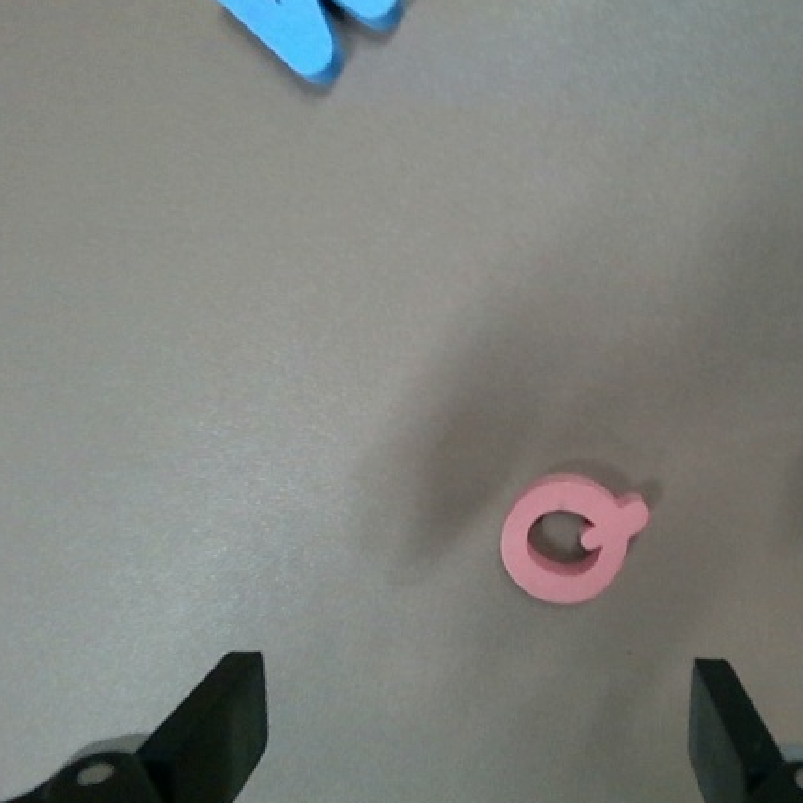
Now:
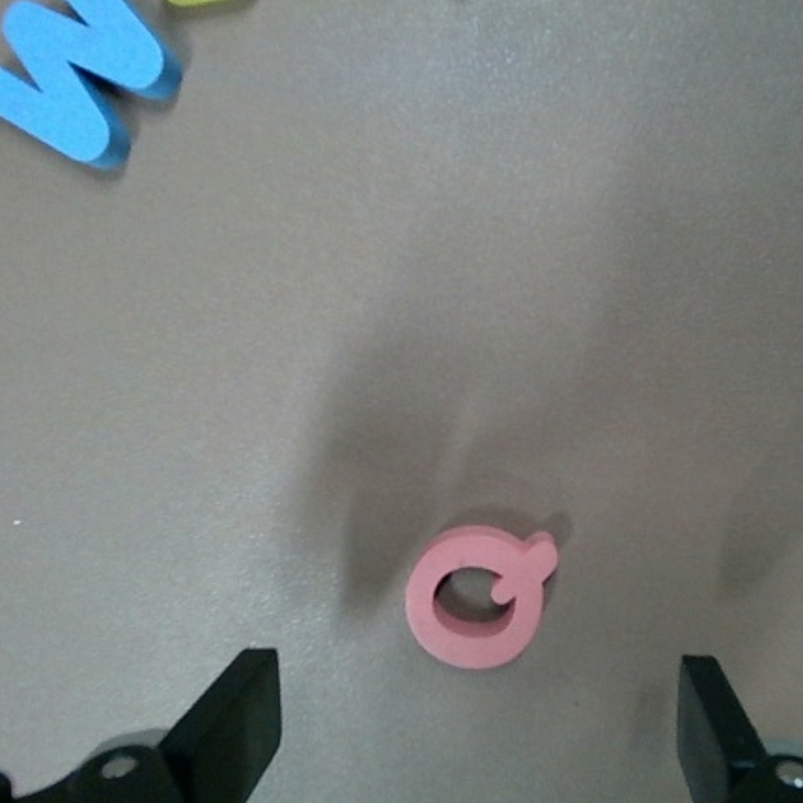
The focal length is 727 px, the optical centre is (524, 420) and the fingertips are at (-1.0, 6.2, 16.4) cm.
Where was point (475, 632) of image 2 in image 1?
[560, 570]
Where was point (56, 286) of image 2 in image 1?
[245, 181]
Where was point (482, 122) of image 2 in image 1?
[666, 109]
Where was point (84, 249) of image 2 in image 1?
[279, 153]
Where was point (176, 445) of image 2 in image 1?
[319, 346]
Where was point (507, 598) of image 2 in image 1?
[594, 545]
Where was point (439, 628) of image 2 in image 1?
[528, 561]
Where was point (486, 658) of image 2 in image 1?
[566, 594]
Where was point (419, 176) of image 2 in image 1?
[596, 149]
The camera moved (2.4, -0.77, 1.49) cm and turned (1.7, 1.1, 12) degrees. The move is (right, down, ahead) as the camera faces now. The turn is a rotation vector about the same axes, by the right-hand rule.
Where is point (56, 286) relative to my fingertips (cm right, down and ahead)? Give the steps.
In image 1: (245, 181)
Lens distortion: small
With the camera's turn undone = (245, 181) rotated by (-1.7, -1.1, -12) degrees = (190, 267)
Disparity in x = 190 - 56 = 134 px
Pixels from centre = 190 - 524 = -334 px
Depth = (focal length * move right - pixels from centre * move ahead) / disparity = (727 * 2.4 - (-334) * 1.49) / 134 = (1744.8 - (-497.66)) / 134 = 2242.46 / 134 = 16.7 cm
Right of the camera ~ -10.9 cm
Down from the camera ~ -3.1 cm
Offset = (right, down, depth) - fingertips = (-10.9, -3.1, 16.7) - (-1.0, 6.2, 16.4) = (-9.9, -9.3, 0.3) cm
Between the fingers? no
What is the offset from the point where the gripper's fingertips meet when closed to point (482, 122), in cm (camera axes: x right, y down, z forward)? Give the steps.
In image 1: (666, 109)
Lens distortion: small
With the camera's turn undone = (666, 109) rotated by (-1.7, -1.1, -12) degrees = (586, 114)
Disparity in x = 586 - 482 = 104 px
Pixels from centre = 586 - 524 = 62 px
Depth = (focal length * move right - pixels from centre * move ahead) / disparity = (727 * 2.4 - 62 * 1.49) / 104 = (1744.8 - 92.38) / 104 = 1652.42 / 104 = 15.9 cm
Right of the camera = (x - centre x) * depth / focal length = (482 - 524) * 15.9 / 727 = -0.9 cm
Down from the camera = (y - centre y) * depth / focal length = (122 - 420) * 15.9 / 727 = -6.5 cm
Offset = (right, down, depth) - fingertips = (-0.9, -6.5, 15.9) - (-1.0, 6.2, 16.4) = (0.1, -12.7, -0.5) cm
Between the fingers? no
